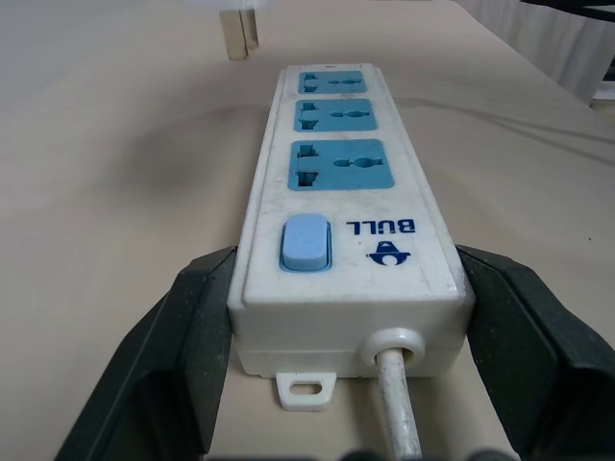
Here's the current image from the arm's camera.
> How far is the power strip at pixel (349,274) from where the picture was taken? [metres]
0.090 m
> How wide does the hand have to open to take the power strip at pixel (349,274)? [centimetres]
5.9 cm
